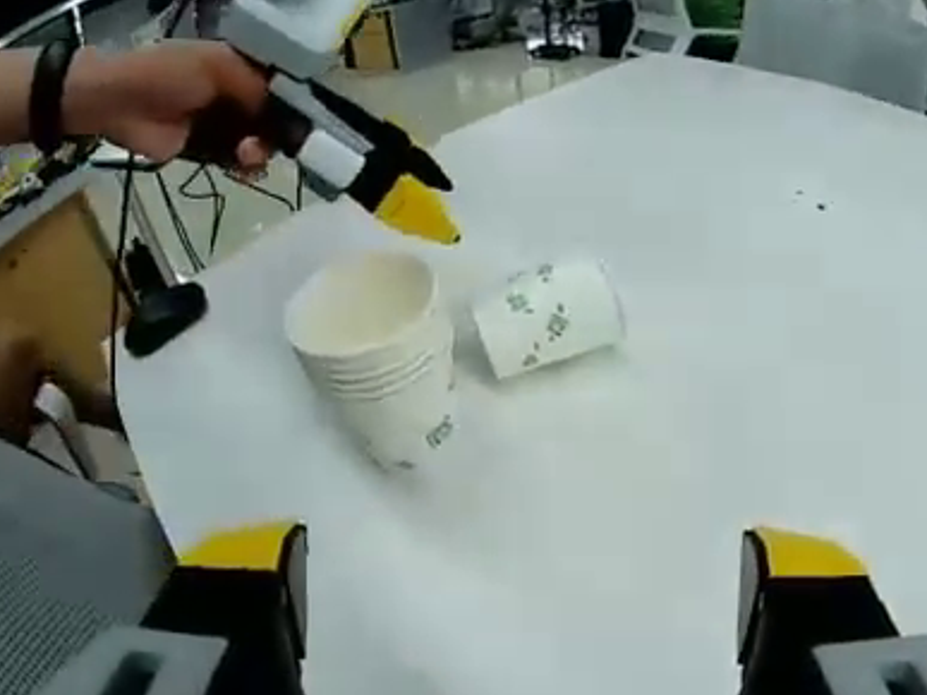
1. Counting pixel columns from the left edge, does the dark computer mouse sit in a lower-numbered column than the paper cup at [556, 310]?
yes
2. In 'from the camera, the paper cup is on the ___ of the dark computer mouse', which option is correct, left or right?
right
